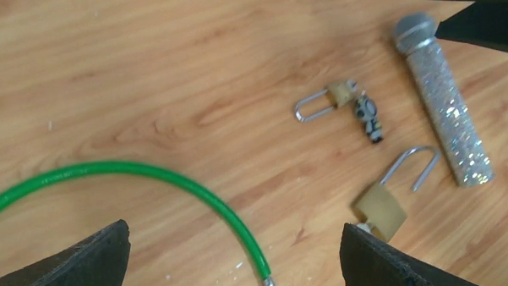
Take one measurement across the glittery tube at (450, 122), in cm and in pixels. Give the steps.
Actual size ~ 22.7 cm
Edge pixels: (408, 16), (475, 184)
Size in the image = sqrt((475 - 408)**2 + (184 - 16)**2) = 181 px
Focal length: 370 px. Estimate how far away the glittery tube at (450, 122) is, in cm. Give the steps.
Depth = focal length * actual size / size in the image = 370 * 22.7 / 181 = 46.4 cm
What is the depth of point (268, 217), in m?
0.38
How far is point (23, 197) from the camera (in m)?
0.31
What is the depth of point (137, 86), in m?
0.36
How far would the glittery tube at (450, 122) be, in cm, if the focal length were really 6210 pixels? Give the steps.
Depth = focal length * actual size / size in the image = 6210 * 22.7 / 181 = 778.8 cm
